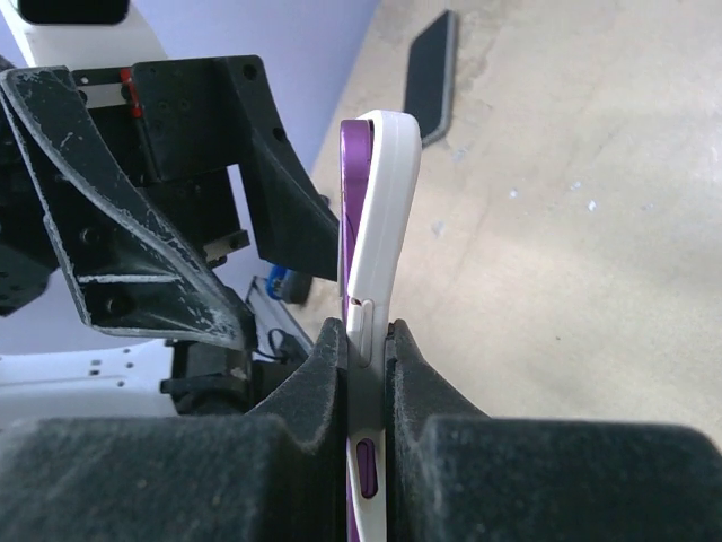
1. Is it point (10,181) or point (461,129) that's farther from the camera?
point (461,129)
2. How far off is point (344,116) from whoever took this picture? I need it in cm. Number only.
67.7
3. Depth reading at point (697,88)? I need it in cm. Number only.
26.9
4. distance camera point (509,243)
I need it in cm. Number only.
35.8
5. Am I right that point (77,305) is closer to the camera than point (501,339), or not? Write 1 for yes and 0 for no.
1
